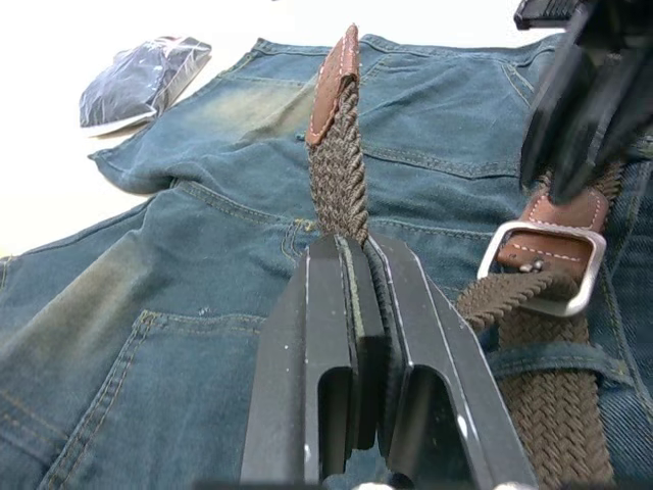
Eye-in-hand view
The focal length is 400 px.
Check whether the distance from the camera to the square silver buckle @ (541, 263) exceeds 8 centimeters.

Yes

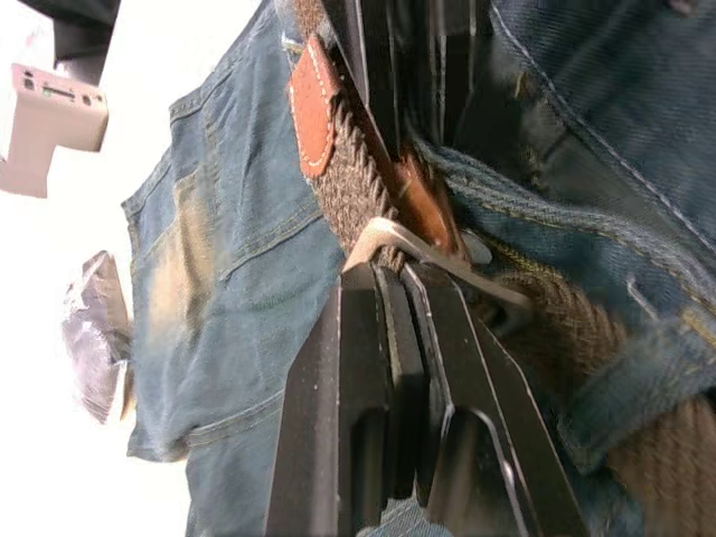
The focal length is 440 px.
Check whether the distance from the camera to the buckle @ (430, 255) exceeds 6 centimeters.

Yes

